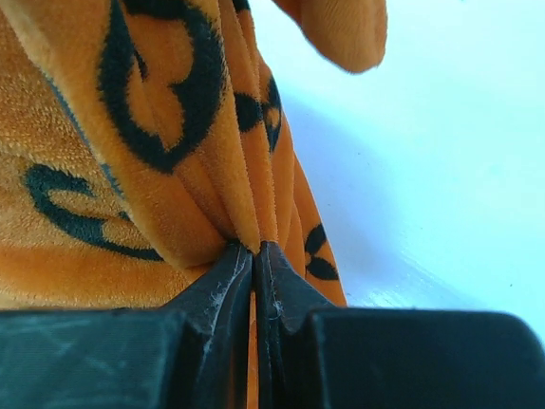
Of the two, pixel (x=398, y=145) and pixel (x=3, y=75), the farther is pixel (x=398, y=145).
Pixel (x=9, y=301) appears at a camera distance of 140 mm.
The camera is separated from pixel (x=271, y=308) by 81 mm.
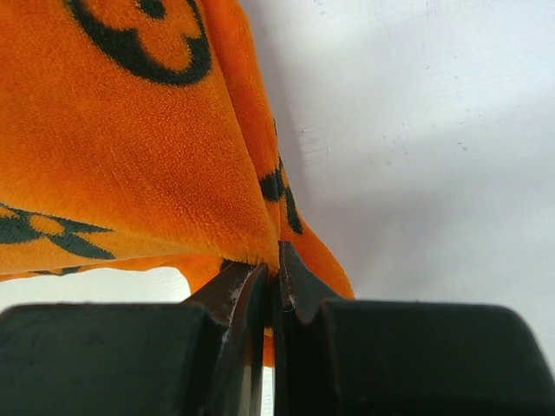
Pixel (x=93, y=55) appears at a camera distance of 159 mm.
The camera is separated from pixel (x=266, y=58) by 233 mm.
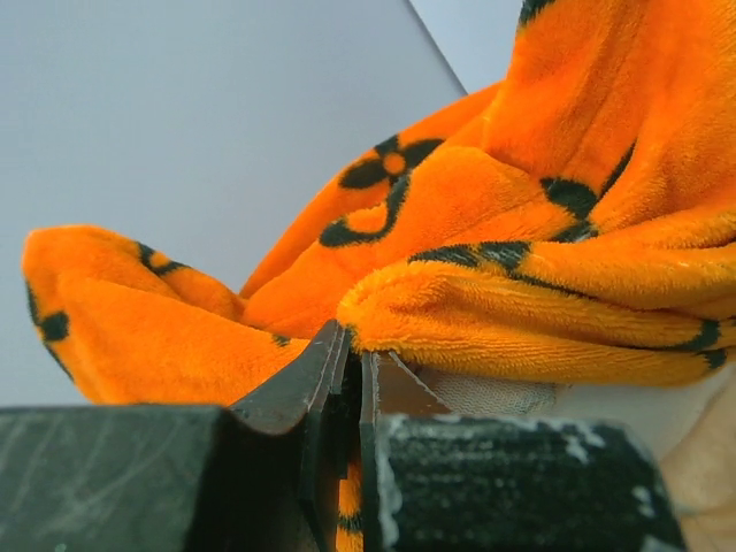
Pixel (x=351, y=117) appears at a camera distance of 774 mm.
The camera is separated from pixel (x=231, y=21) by 642 mm.
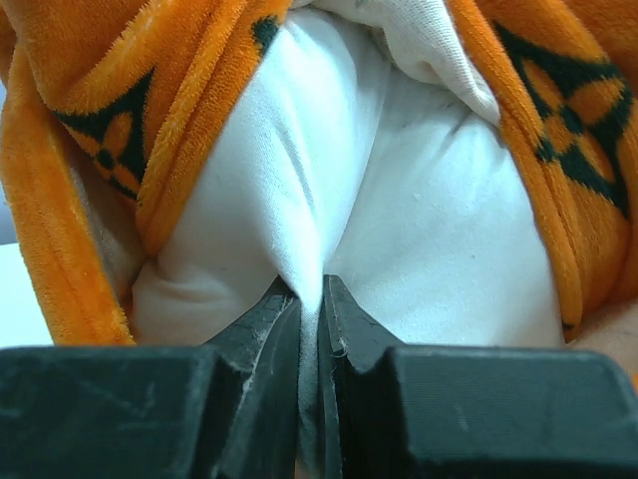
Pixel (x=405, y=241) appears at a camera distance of 149 mm.
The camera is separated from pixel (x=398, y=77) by 162 mm.
